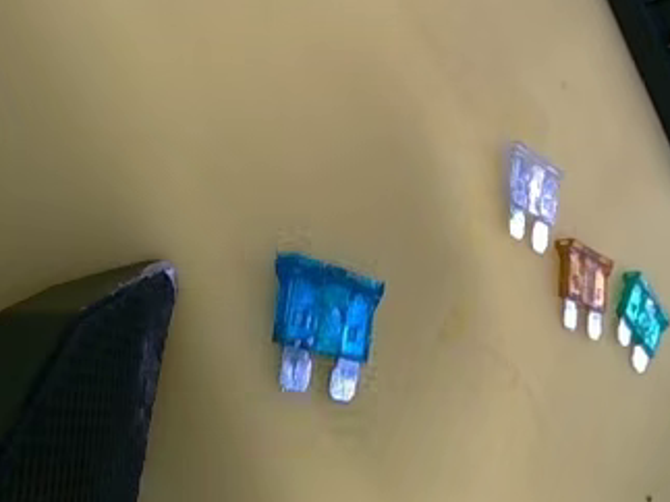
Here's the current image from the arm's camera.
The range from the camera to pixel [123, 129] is 9.9 cm.
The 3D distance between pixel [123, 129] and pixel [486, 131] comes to 7.9 cm.
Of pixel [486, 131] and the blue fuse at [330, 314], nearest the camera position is the blue fuse at [330, 314].
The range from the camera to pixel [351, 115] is 12.8 cm.
